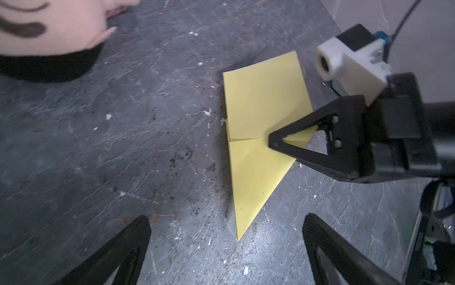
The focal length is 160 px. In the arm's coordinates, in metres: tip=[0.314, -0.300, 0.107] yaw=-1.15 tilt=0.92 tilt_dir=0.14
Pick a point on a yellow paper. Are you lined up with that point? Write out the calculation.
Yellow paper: at (267, 100)
Where the gripper would land if lowered vertically: (195, 218)
Offset right in the picture ≈ 0.068 m
Offset up in the picture ≈ 0.123 m
Picture right, in the arm's axes = (cos(yaw), sin(yaw)) = (cos(-1.15), sin(-1.15)) = (0.408, -0.913)
Picture up, in the arm's axes = (-sin(yaw), cos(yaw)) = (0.913, 0.408)
Move = offset right · picture right + offset up · picture up = 0.068 · (0.408, -0.913) + 0.123 · (0.913, 0.408) = (0.140, -0.012) m
New position = tip + move = (0.314, -0.300) + (0.140, -0.012) = (0.454, -0.312) m
Distance to move = √(0.140² + (-0.012)²) = 0.141 m
Lined up (within 0.02 m)? 0.141 ≥ 0.02, so no
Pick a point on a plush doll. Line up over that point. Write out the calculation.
Plush doll: at (54, 34)
Where the gripper would land if lowered vertically: (195, 218)
Offset right in the picture ≈ -0.126 m
Offset up in the picture ≈ 0.118 m
Picture right, in the arm's axes = (cos(yaw), sin(yaw)) = (cos(-1.15), sin(-1.15)) = (0.408, -0.913)
Picture up, in the arm's axes = (-sin(yaw), cos(yaw)) = (0.913, 0.408)
Move = offset right · picture right + offset up · picture up = -0.126 · (0.408, -0.913) + 0.118 · (0.913, 0.408) = (0.056, 0.163) m
New position = tip + move = (0.314, -0.300) + (0.056, 0.163) = (0.370, -0.137) m
Distance to move = √(0.056² + 0.163²) = 0.172 m
Lined up before moving (within 0.02 m)? 0.172 ≥ 0.02, so no
